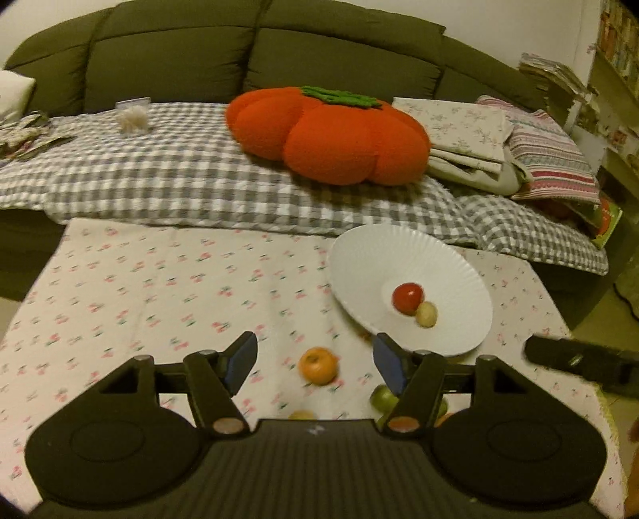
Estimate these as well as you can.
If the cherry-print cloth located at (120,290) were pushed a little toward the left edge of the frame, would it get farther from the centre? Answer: yes
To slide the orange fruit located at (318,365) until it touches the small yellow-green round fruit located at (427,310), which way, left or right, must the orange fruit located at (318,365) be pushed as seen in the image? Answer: right
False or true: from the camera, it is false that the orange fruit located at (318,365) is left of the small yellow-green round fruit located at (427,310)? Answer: false
